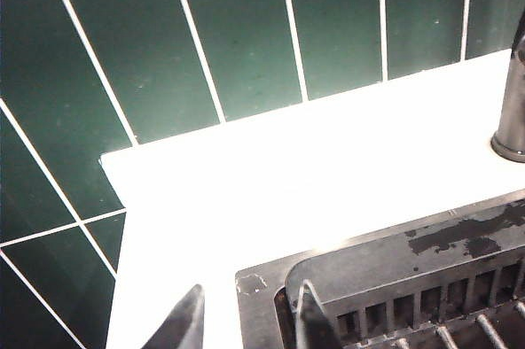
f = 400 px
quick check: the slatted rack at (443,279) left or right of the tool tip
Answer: right
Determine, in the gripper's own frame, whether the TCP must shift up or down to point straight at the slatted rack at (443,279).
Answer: down
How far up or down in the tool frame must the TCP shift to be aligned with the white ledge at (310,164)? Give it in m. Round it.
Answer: down 0.13
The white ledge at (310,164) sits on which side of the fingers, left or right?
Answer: right
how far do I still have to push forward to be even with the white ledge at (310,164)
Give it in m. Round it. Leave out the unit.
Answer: 0.26
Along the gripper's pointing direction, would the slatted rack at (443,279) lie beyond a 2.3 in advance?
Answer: Yep.
